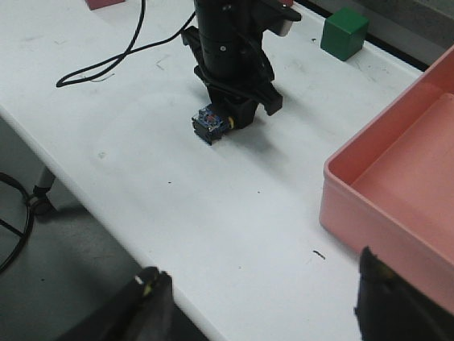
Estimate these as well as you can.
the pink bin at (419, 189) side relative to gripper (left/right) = Right
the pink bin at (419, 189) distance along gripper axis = 34.6 centimeters
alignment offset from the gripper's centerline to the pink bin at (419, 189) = Right by 19.0 centimeters and down by 10.1 centimeters
